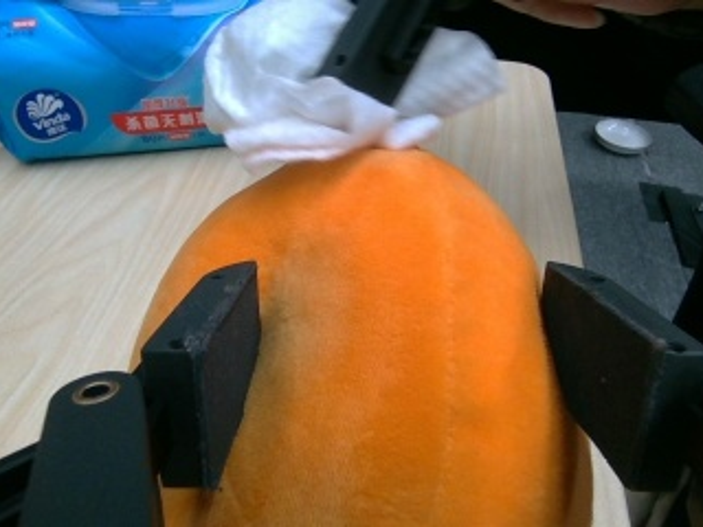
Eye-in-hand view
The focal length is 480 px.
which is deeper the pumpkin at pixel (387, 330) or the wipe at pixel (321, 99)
In this photo, of the pumpkin at pixel (387, 330) and the wipe at pixel (321, 99), the more distant one is the wipe.
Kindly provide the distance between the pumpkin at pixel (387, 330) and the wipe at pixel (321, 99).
The Euclidean distance from the pumpkin at pixel (387, 330) to the wipe at pixel (321, 99) measures 2.4in.
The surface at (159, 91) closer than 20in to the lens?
yes
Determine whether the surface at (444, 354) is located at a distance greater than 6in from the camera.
no
